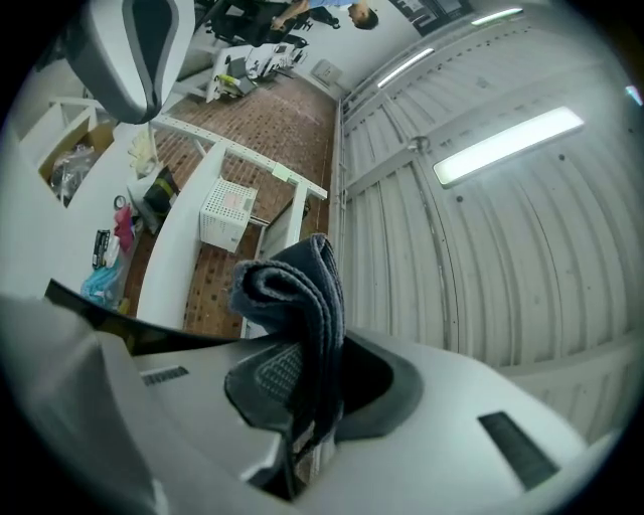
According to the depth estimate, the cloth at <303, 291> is 0.089 m from the camera.
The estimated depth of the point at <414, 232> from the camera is 1.278 m.
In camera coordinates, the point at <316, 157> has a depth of 1.963 m.
